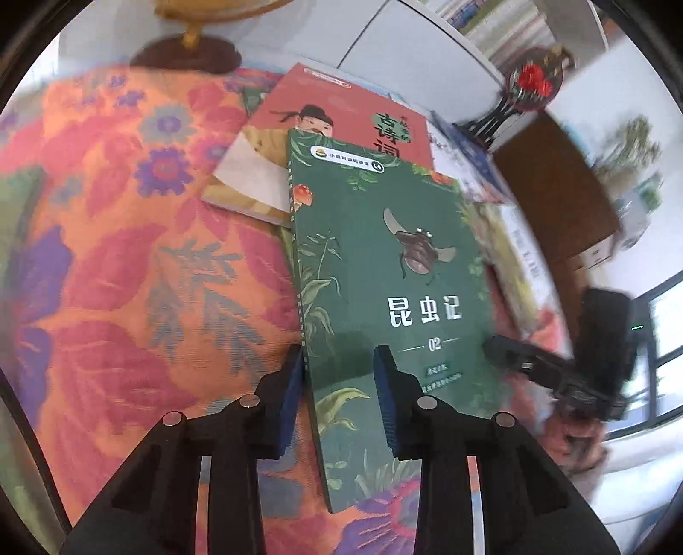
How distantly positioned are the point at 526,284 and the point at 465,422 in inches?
12.05

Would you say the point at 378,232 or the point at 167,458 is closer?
the point at 167,458

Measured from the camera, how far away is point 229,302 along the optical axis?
4.60 inches

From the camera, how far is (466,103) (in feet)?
1.432

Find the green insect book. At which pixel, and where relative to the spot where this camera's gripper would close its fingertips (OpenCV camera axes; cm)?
[384,278], offset (2.6, -3.8, 1.8)

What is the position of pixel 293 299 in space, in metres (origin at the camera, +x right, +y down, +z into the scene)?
(-0.023, 0.008, 0.134)

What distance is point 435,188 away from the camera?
20.1 centimetres

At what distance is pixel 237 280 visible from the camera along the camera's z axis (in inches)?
4.82

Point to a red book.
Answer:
[342, 111]

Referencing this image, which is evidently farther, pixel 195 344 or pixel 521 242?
pixel 521 242

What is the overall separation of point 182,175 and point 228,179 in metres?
0.032

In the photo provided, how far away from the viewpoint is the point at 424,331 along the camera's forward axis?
5.98 inches

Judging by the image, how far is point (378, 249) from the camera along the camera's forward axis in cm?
15.2

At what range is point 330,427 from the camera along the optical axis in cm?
10.9

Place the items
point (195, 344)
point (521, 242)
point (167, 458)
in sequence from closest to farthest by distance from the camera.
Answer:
point (167, 458) < point (195, 344) < point (521, 242)

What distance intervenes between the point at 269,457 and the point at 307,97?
25.4 centimetres

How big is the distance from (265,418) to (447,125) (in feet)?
1.939

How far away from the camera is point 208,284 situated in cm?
11.4

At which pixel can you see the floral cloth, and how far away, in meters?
[128, 256], 0.096 meters

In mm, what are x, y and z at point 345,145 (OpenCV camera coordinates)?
(5, -98, 167)
